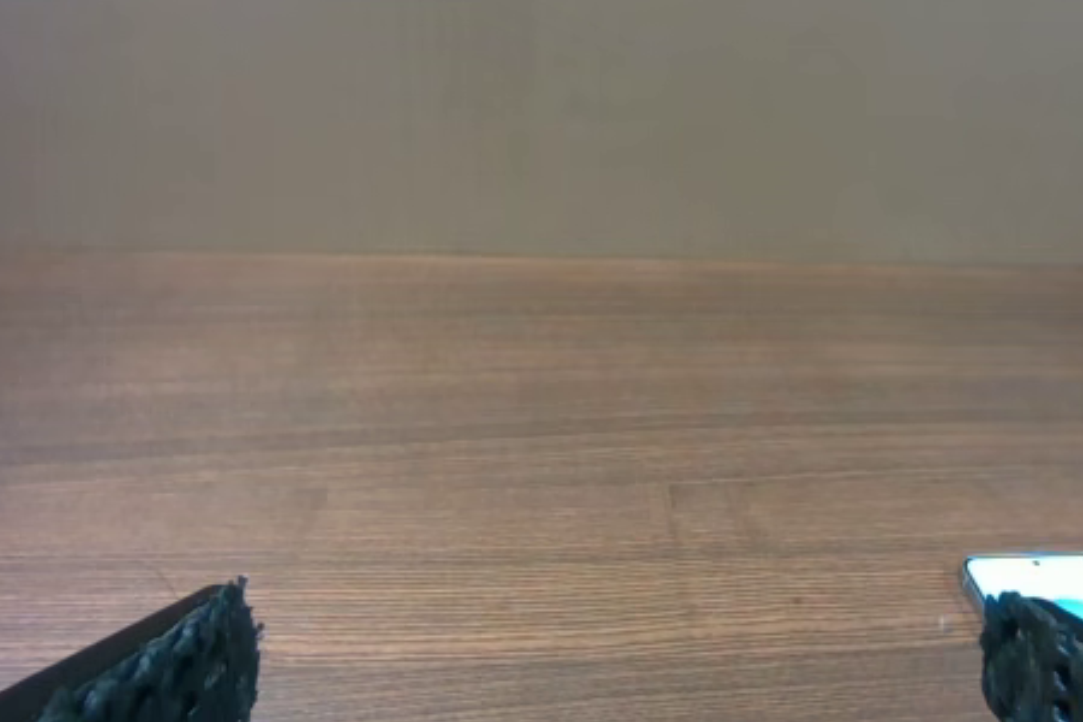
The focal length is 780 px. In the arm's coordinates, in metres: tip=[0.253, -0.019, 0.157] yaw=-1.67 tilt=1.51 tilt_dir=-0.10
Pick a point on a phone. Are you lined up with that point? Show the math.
Phone: pixel (1076, 581)
Going straight down, the gripper lands: below the image
Gap right in the image ≈ 0.203 m
Gap up in the image ≈ 0.182 m
Image right, in the arm's axes = (cos(yaw), sin(yaw)) = (cos(-1.67), sin(-1.67)) = (-0.099, -0.995)
Image up, in the arm's axes = (-sin(yaw), cos(yaw)) = (0.995, -0.099)
Move = gap right * image right + gap up * image up = 0.203 * (-0.099, -0.995) + 0.182 * (0.995, -0.099) = (0.161, -0.220) m
New position = tip + move = (0.253, -0.019) + (0.161, -0.220) = (0.414, -0.239) m
Length of the move = sqrt(0.161^2 + (-0.220)^2) = 0.273 m
Lined up (within 0.02 m)? 0.273 >= 0.02, so no
